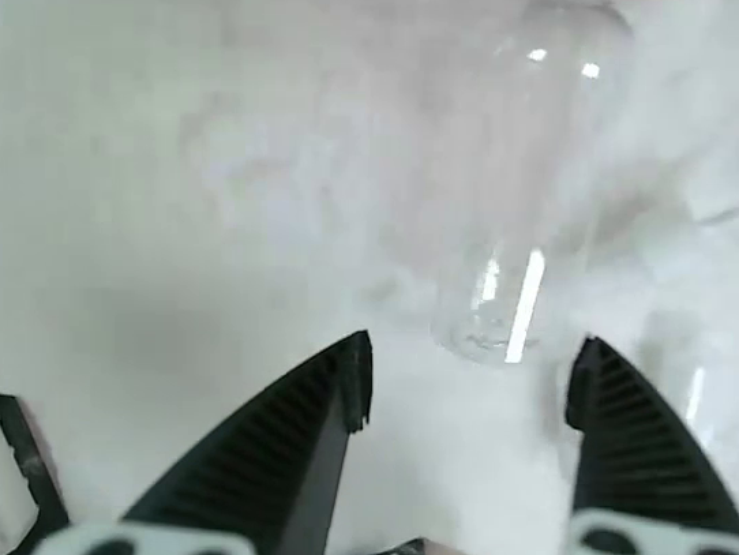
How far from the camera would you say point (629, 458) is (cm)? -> 9.1 cm
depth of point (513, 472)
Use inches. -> 9.2 in
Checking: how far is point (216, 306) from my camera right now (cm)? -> 21.4 cm
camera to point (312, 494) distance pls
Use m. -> 0.096 m
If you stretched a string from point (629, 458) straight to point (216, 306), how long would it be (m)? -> 0.154 m
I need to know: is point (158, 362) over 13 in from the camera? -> no
